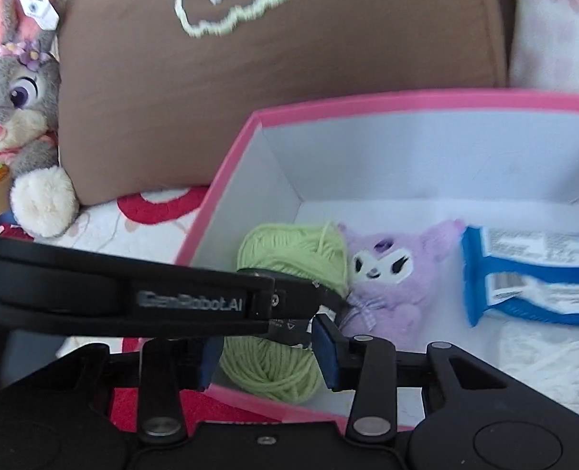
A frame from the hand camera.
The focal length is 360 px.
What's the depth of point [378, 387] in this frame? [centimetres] Its depth is about 7.0 centimetres.
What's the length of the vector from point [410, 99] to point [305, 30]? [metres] About 0.094 metres apart.
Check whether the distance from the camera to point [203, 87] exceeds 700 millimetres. No
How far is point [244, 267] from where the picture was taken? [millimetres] Around 225 millimetres.
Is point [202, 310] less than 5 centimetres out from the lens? No
